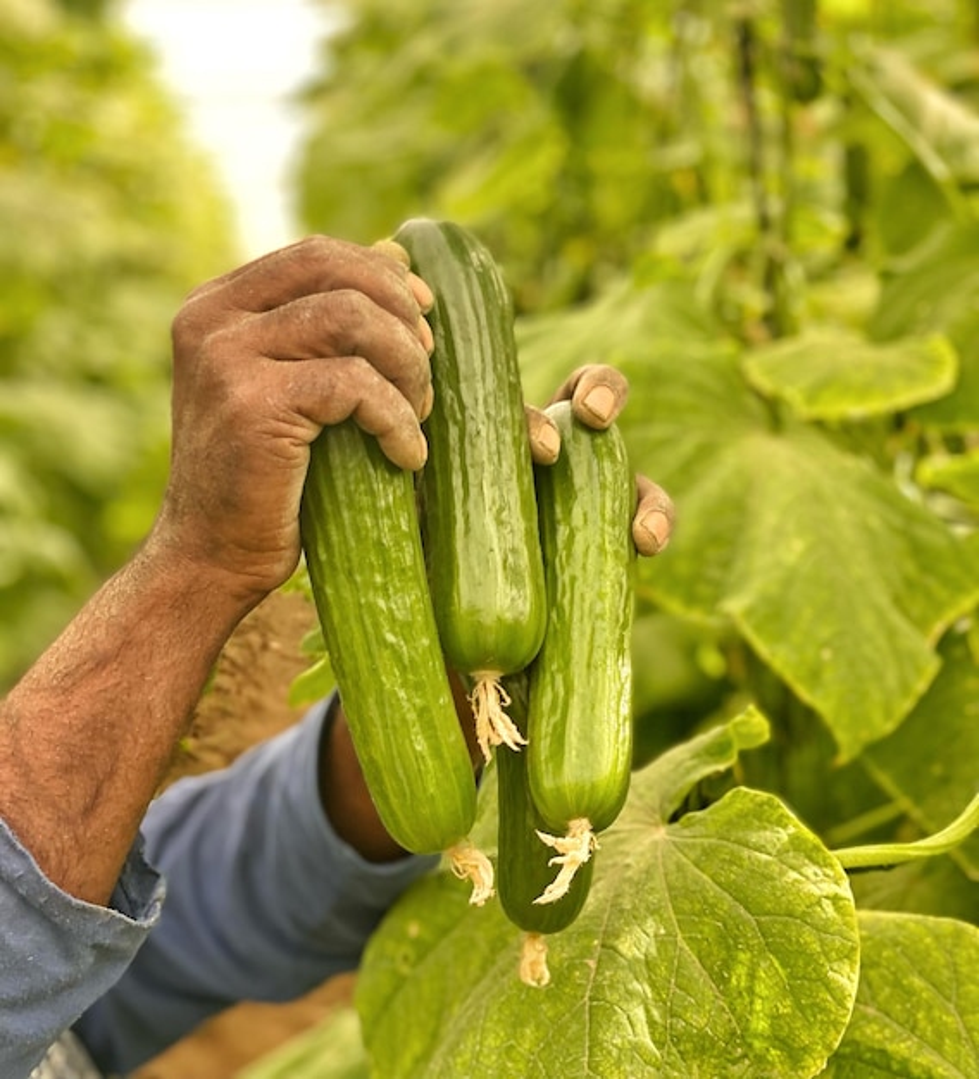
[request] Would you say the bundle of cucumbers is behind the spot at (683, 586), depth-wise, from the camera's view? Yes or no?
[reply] no
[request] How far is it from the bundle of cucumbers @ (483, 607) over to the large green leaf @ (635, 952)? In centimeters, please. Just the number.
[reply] 12.5
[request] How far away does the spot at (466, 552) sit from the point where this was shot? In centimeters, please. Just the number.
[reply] 56.2
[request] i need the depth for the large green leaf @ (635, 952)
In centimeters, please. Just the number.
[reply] 61.5
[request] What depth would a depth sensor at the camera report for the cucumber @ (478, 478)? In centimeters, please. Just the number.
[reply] 56.9
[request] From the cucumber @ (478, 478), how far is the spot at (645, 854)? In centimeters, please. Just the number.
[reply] 13.9
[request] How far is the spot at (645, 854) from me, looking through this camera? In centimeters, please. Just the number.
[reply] 63.9
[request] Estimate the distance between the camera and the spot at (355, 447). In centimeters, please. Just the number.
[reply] 56.0
